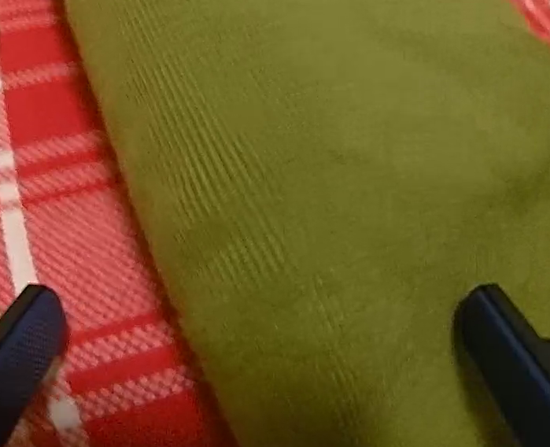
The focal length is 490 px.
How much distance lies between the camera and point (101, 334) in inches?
4.76

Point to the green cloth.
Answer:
(352, 117)

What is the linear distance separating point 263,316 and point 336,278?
17mm

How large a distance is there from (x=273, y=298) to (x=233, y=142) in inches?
1.47

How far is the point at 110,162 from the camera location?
0.149 metres

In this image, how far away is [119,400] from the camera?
0.373ft

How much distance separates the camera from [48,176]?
14.0cm

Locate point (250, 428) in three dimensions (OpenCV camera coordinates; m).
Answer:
(-0.005, 0.046, 0.100)

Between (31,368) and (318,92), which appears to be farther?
(318,92)

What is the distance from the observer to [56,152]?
14.5 cm

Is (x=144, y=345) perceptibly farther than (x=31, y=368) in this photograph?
Yes

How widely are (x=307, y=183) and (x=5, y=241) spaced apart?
3.51 inches

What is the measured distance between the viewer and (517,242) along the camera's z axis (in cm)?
13.7

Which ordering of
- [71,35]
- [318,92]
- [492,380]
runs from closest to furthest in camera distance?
[492,380]
[318,92]
[71,35]

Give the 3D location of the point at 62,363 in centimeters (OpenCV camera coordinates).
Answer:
(-5.5, 3.8, 11.4)

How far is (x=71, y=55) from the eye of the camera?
16.9 centimetres

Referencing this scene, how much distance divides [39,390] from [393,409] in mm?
85

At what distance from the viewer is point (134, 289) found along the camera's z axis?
0.130 m
